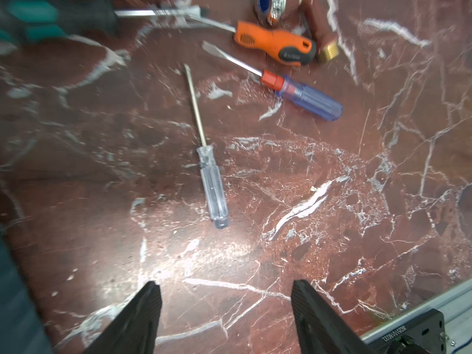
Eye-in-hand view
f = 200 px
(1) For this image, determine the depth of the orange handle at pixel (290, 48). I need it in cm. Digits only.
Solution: 19.3
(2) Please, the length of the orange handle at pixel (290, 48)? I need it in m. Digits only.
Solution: 0.082
